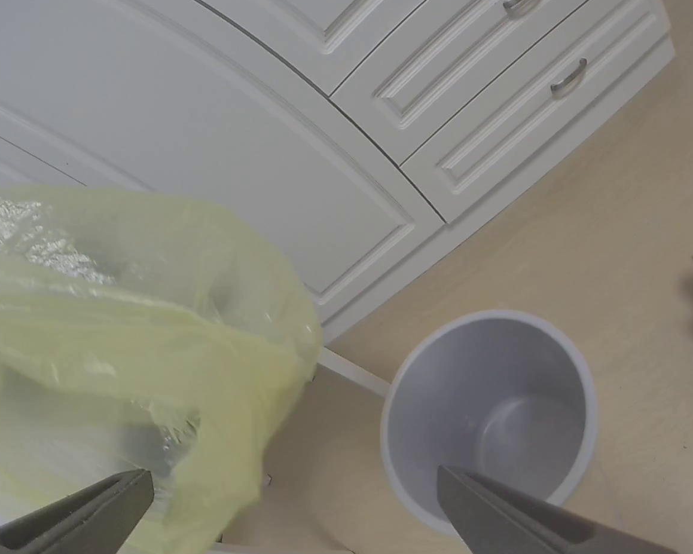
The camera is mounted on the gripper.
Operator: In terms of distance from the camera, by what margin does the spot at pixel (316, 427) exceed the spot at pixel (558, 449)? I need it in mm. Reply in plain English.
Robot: The spot at pixel (316, 427) is farther from the camera than the spot at pixel (558, 449) by 362 millimeters.
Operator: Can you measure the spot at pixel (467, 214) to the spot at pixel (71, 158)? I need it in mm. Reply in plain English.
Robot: As the crow flies, the spot at pixel (467, 214) to the spot at pixel (71, 158) is 825 millimeters.
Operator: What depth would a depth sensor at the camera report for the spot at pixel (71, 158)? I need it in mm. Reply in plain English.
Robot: In camera coordinates, the spot at pixel (71, 158) has a depth of 435 millimeters.
